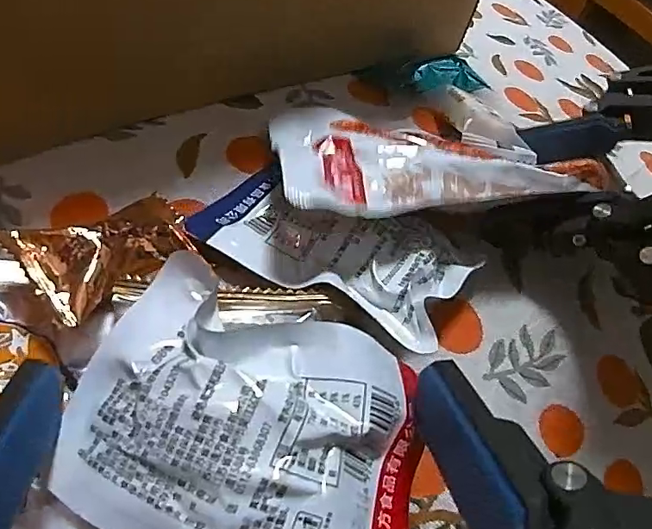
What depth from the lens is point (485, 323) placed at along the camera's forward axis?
17.7 centimetres

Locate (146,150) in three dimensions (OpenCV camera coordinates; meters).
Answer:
(-0.066, -0.042, 0.186)

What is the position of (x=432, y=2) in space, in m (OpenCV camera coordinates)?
(0.056, -0.126, 0.234)

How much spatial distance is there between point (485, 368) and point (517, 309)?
30mm

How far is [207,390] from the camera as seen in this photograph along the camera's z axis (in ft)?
0.332

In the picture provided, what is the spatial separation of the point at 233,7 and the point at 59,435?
152 mm

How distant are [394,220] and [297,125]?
47mm

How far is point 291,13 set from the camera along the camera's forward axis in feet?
0.629

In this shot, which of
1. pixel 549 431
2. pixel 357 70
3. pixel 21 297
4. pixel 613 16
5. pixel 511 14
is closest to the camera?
pixel 21 297

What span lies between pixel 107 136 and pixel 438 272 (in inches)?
5.15

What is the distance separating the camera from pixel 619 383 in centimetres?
17.5

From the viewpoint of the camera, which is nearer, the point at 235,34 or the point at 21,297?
the point at 21,297

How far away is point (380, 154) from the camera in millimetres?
173

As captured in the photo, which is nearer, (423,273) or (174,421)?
(174,421)

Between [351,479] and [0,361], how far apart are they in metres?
0.088

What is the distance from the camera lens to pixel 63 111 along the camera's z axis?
0.164 metres

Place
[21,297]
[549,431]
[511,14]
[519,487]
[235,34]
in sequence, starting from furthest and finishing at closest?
[511,14]
[235,34]
[549,431]
[21,297]
[519,487]

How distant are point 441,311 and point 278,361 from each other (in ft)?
0.261

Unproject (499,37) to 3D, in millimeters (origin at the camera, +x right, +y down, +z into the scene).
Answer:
(121, -148, 320)

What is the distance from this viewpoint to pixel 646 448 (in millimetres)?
161

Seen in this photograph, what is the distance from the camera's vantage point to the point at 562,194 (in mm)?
173

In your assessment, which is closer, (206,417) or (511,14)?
(206,417)

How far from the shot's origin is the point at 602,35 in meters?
1.243
